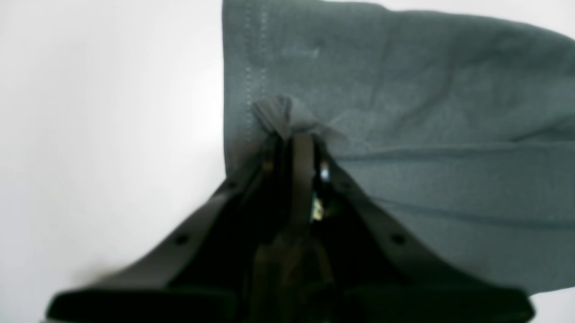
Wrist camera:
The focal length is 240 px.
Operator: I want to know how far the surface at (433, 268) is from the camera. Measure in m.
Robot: About 0.057 metres.
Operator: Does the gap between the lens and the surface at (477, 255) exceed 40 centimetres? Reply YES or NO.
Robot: NO.
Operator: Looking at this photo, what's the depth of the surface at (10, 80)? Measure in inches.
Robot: It's 4.8 inches away.
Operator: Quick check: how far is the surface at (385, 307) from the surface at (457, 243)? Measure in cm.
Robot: Approximately 14.2 centimetres.
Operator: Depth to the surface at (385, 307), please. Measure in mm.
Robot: Maybe 40 millimetres.
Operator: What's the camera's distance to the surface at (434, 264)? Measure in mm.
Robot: Roughly 58 millimetres from the viewpoint.
